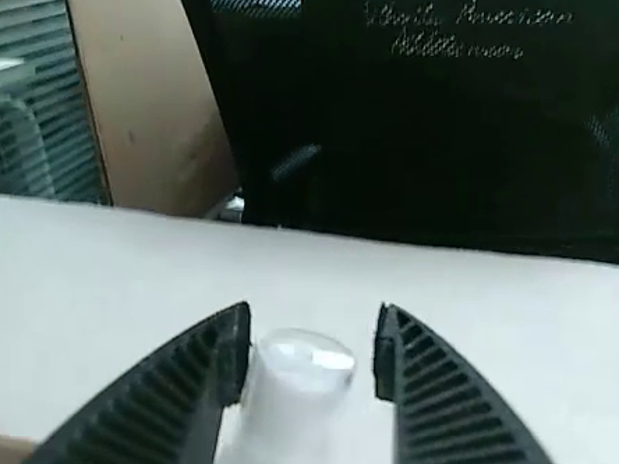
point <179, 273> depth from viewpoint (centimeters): 41.6
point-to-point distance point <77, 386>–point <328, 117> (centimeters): 32.3
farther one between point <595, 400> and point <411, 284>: point <411, 284>
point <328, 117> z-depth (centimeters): 55.0
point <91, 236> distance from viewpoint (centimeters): 46.3
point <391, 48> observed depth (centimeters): 49.4
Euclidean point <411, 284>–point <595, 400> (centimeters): 12.8
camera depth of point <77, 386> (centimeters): 31.8
